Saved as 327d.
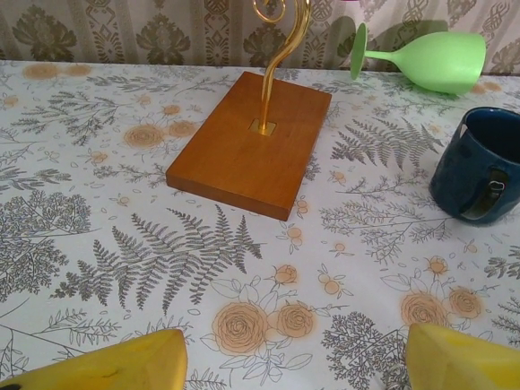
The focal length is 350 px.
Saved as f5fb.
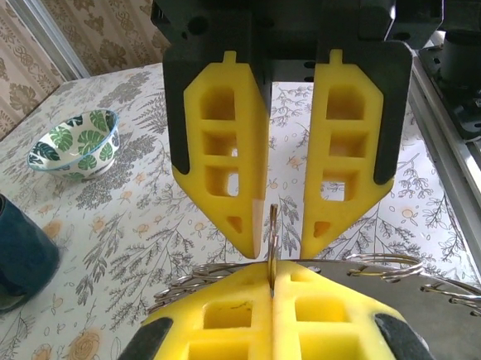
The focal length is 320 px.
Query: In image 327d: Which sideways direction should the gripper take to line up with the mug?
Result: right
